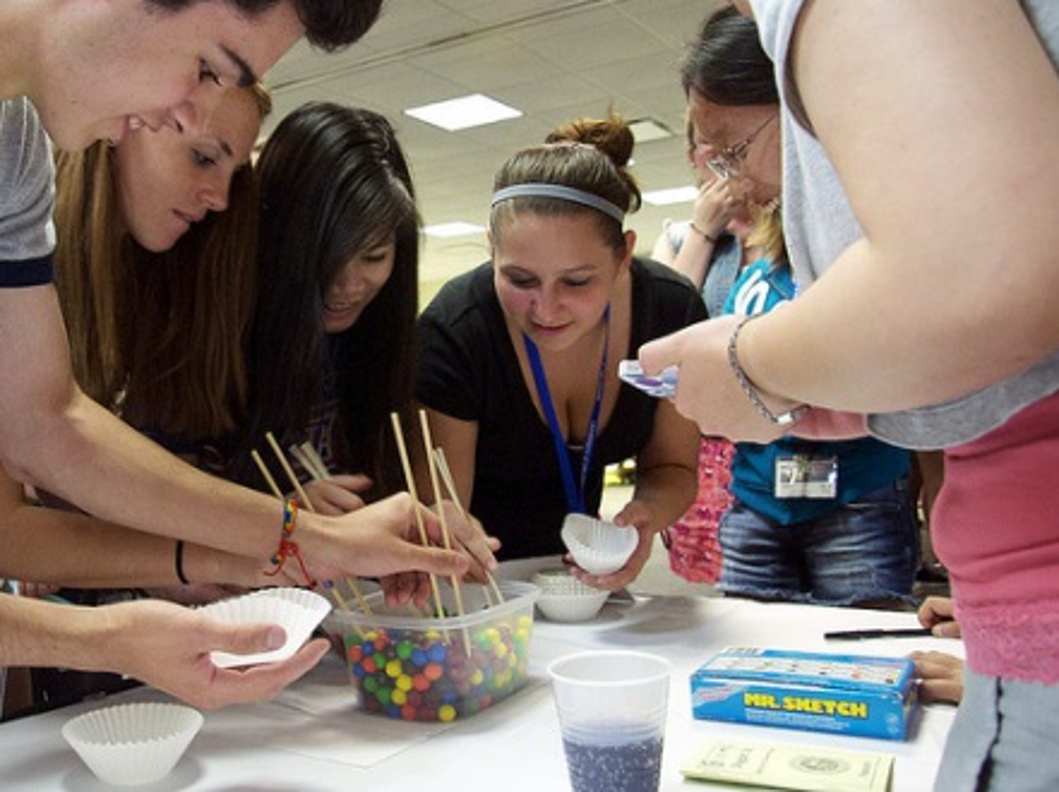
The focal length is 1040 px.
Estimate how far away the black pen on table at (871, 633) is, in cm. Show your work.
Opposite edges: (823, 637), (931, 630)
Physical size ≈ 13.5 cm
Size in pixels = √((931 − 823)² + (637 − 630)²) = 108 px
Depth = focal length × physical size ÷ size in pixels = 1040 × 13.5 ÷ 108 = 130.0 cm
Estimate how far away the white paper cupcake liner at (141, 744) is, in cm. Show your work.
Opposite edges: (61, 729), (201, 729)
Physical size ≈ 12.4 cm
Size in pixels = 201 − 61 = 140 px
Depth = focal length × physical size ÷ size in pixels = 1040 × 12.4 ÷ 140 = 92.1 cm
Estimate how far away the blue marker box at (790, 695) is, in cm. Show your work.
Opposite edges: (689, 685), (917, 701)
Physical size ≈ 21.8 cm
Size in pixels = √((917 − 689)² + (701 − 685)²) = 229 px
Depth = focal length × physical size ÷ size in pixels = 1040 × 21.8 ÷ 229 = 99.0 cm
